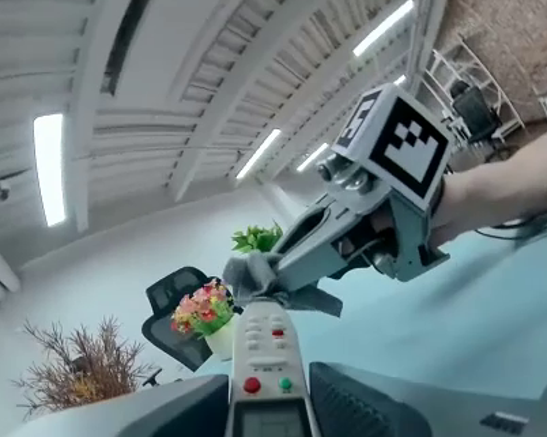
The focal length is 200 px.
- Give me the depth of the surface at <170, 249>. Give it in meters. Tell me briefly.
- Estimated at 3.33 m.
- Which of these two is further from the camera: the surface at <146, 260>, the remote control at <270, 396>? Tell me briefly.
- The surface at <146, 260> lies farther out.
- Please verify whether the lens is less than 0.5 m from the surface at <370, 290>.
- Yes
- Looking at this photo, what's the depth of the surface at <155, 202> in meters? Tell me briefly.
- I'd say 3.64 m.
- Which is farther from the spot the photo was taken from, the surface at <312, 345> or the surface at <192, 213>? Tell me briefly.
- My answer is the surface at <192, 213>.
